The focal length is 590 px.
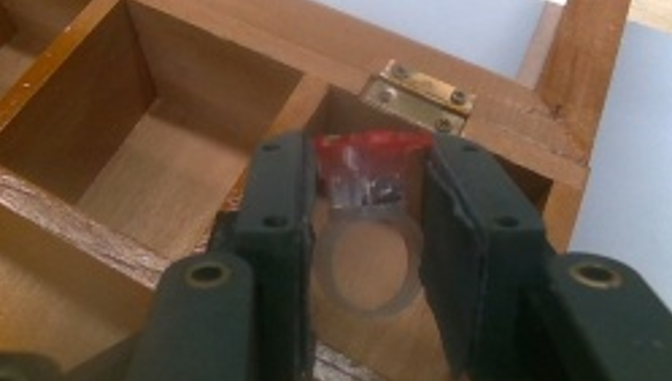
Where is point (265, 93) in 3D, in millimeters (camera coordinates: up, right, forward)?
(27, -20, 161)

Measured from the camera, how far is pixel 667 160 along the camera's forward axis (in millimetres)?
199

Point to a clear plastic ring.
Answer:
(365, 274)

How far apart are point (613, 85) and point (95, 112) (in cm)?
17.7

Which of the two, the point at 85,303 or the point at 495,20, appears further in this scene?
the point at 495,20

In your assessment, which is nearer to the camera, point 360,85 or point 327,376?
point 327,376

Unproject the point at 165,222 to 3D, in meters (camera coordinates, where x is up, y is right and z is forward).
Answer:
(-0.010, -0.052, 0.177)

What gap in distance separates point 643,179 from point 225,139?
0.14m

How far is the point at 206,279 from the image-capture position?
0.235 ft

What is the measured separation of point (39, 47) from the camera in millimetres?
200

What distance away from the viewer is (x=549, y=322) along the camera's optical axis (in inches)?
2.68

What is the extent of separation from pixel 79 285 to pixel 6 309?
2.3 centimetres

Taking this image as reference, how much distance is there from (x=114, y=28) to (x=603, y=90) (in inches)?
5.22

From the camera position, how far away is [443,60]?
0.16 meters

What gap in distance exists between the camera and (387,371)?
16.2 centimetres

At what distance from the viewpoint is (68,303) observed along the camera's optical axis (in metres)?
0.17

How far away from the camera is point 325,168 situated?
9.5 cm

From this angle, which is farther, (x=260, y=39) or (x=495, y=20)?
(x=495, y=20)

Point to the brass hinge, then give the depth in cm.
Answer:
[425, 95], 14.5 cm
